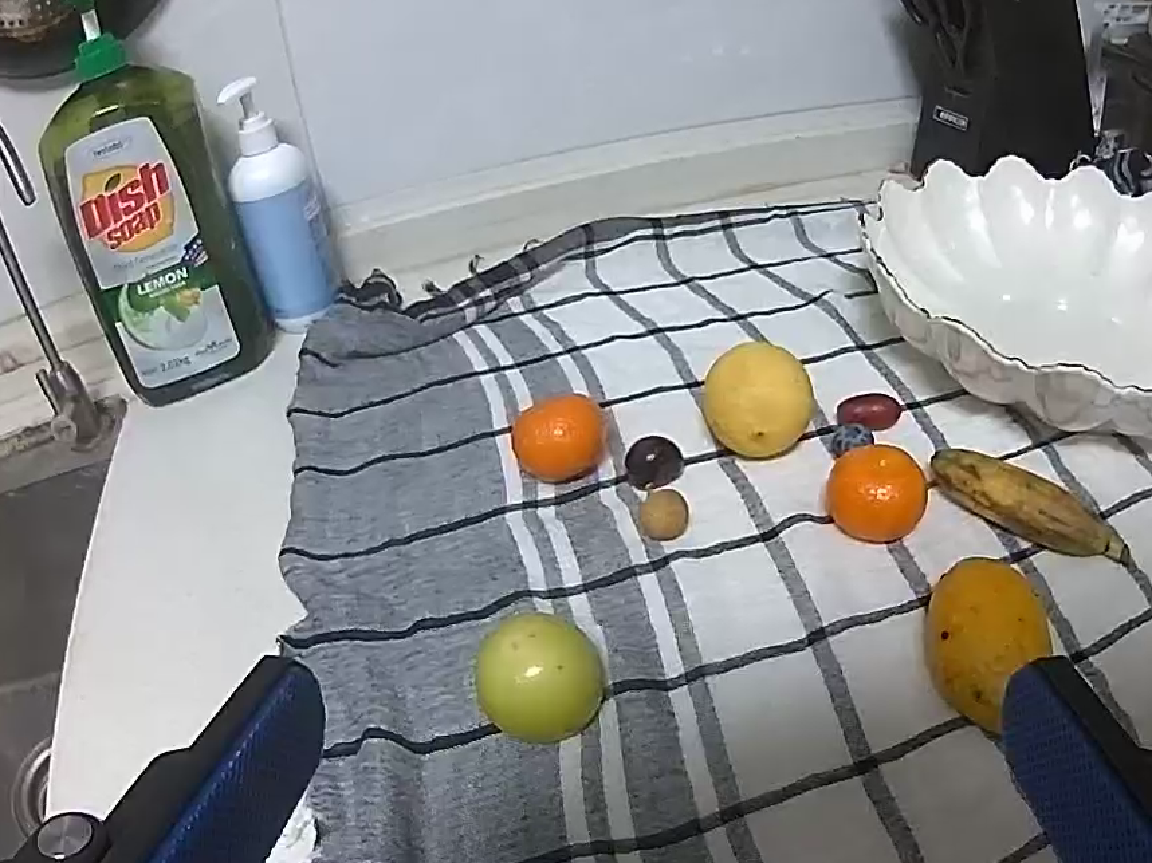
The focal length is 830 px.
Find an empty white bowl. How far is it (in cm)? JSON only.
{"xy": [1081, 303], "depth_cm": 51.4}
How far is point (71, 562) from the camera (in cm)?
41.0
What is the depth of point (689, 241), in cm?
61.0
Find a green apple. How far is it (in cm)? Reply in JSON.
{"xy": [541, 677], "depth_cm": 28.4}
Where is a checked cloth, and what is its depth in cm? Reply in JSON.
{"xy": [806, 804], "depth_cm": 27.2}
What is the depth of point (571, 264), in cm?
59.8
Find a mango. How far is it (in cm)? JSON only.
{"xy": [987, 637], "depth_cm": 28.3}
